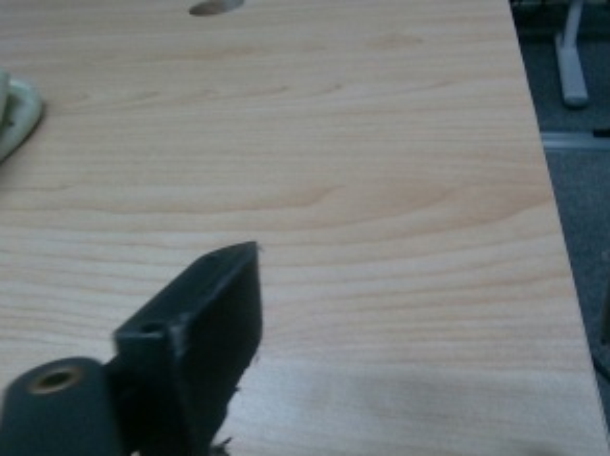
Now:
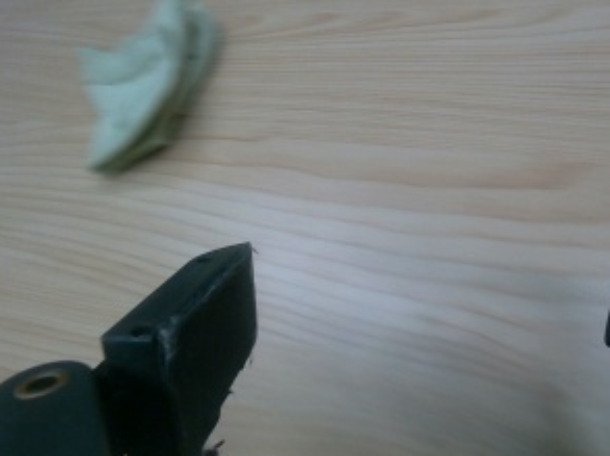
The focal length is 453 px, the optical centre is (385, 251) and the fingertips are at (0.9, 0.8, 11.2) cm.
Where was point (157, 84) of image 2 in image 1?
out of view
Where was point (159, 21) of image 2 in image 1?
out of view
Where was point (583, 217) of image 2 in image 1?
[328, 224]
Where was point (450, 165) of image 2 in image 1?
[228, 196]
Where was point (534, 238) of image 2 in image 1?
[286, 242]
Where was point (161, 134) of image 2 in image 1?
out of view
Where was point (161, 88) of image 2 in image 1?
out of view
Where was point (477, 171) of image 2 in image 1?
[249, 198]
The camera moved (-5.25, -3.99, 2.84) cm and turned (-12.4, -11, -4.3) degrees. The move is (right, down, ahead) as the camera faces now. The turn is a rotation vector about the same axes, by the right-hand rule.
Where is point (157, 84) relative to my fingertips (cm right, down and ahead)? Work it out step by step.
In image 1: out of view, so can't triangulate
Estimated depth ~ 20.7 cm
Right of the camera = (x - centre x) * depth / focal length = (157 - 385) * 20.7 / 453 = -10.4 cm
Down from the camera = (y - centre y) * depth / focal length = (84 - 251) * 20.7 / 453 = -7.6 cm
From the fingertips = (right, down, depth) - fingertips = (-10.4, -7.6, 20.7) - (0.9, 0.8, 11.2) = (-11.3, -8.4, 9.5) cm
Between the fingers? no
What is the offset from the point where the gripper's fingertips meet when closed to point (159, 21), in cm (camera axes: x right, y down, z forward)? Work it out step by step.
In image 1: out of view, so can't triangulate
Estimated depth ~ 22.1 cm
Right of the camera = (x - centre x) * depth / focal length = (159 - 385) * 22.1 / 453 = -11.0 cm
Down from the camera = (y - centre y) * depth / focal length = (21 - 251) * 22.1 / 453 = -11.2 cm
From the fingertips = (right, down, depth) - fingertips = (-11.0, -11.2, 22.1) - (0.9, 0.8, 11.2) = (-11.9, -12.0, 10.9) cm
Between the fingers? no
